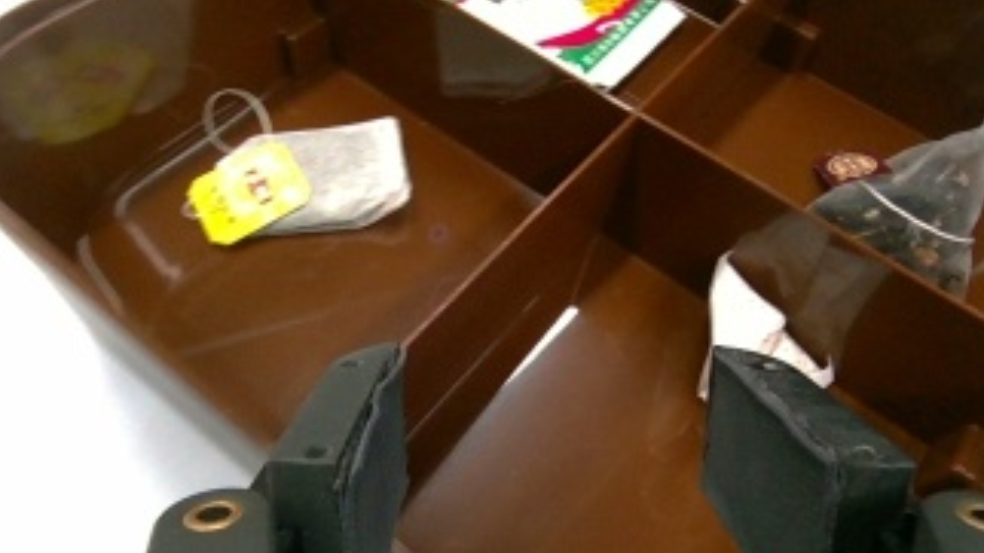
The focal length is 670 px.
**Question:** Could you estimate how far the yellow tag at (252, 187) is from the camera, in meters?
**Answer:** 0.202 m

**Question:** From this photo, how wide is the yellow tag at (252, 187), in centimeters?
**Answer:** 3.2 cm

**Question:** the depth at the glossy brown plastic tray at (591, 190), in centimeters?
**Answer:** 17.6 cm

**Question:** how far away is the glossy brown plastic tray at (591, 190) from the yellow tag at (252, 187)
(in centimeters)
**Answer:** 10.3 cm

